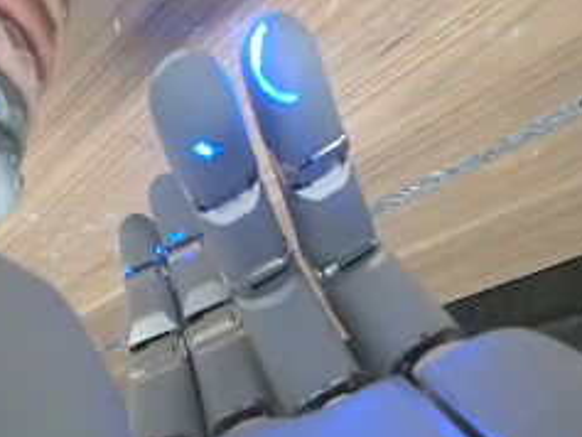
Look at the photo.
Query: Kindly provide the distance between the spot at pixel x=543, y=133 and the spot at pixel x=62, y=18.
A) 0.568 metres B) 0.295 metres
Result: B
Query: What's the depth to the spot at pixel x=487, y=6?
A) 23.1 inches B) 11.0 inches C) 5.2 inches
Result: B
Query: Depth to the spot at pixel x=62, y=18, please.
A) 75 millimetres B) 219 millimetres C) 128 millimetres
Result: B
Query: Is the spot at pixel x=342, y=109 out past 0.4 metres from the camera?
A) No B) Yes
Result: A
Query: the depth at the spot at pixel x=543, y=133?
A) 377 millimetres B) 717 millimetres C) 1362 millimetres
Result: A
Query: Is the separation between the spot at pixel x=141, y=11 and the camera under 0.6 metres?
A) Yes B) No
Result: A
